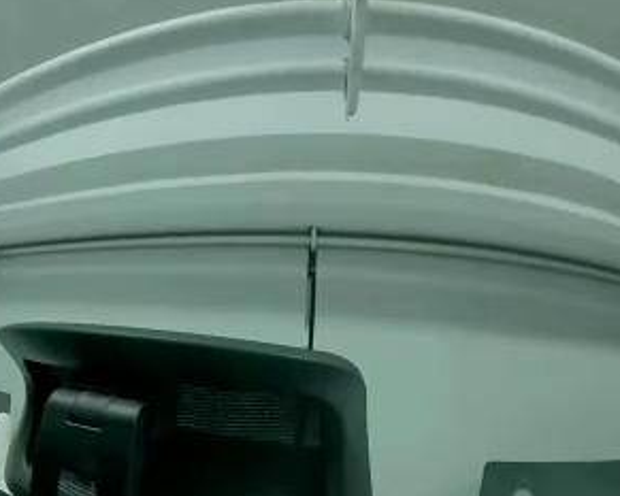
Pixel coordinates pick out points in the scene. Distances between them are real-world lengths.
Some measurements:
The direct distance between the point at (386, 88) and the point at (260, 167) works out to 0.50 m.
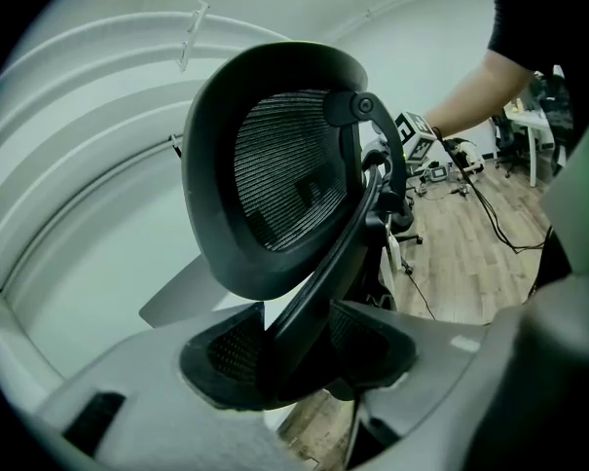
The direct distance between the point at (176, 163) and the point at (414, 280) works out to 1.90 m.
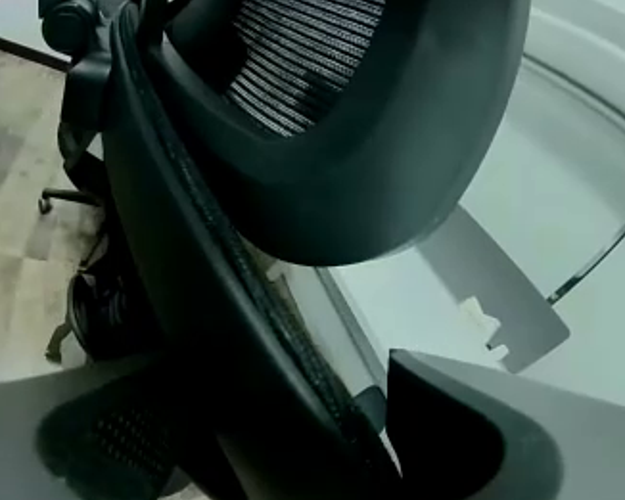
The direct distance between the point at (503, 317) and the point at (487, 340) works out to 0.09 m.
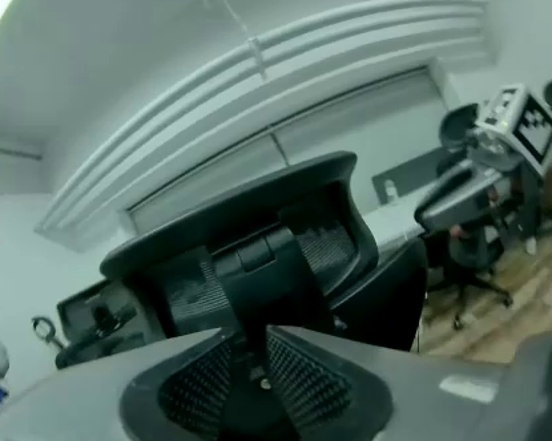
The direct distance between the point at (213, 178) and the point at (302, 90) works out to 1.07 m.
